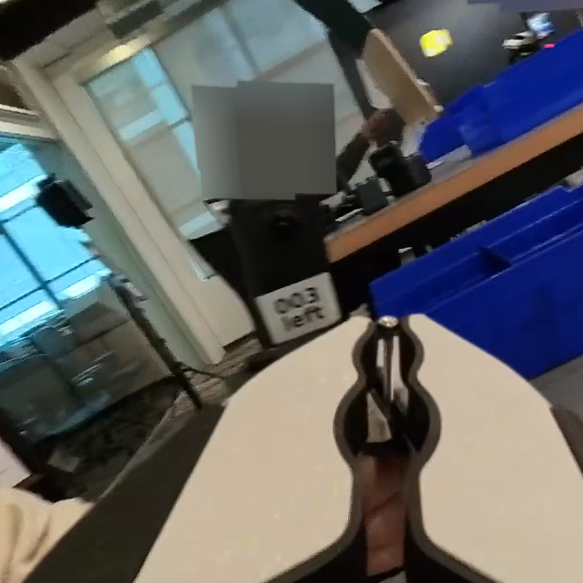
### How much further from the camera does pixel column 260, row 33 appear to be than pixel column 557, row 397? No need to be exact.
4.6 meters

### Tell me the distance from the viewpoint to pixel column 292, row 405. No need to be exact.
0.1 meters

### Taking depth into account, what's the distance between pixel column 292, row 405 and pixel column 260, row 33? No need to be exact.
5.4 meters

